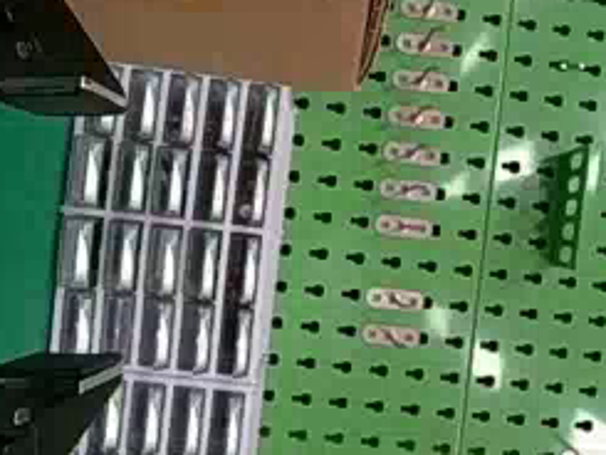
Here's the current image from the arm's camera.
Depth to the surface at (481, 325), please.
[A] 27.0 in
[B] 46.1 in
[A] 27.0 in
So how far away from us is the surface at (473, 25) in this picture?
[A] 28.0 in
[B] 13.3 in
[A] 28.0 in
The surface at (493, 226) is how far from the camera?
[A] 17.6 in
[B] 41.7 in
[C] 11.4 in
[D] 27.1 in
[D] 27.1 in
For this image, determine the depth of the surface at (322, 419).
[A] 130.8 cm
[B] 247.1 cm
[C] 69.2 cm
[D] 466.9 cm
[C] 69.2 cm
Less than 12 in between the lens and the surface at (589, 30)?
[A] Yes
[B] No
[B] No
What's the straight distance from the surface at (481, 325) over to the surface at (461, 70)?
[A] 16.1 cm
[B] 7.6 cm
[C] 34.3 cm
[C] 34.3 cm
